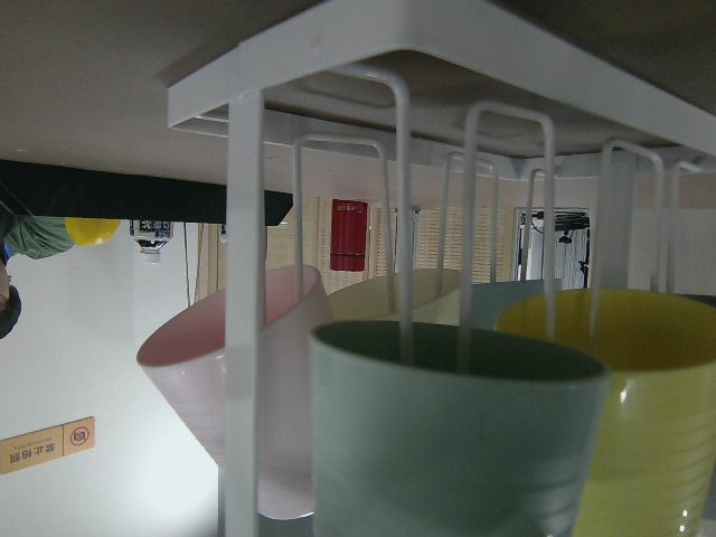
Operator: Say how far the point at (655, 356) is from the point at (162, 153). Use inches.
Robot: 13.1 in.
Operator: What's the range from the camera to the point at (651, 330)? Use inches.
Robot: 7.6 in.
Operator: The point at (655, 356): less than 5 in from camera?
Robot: No.
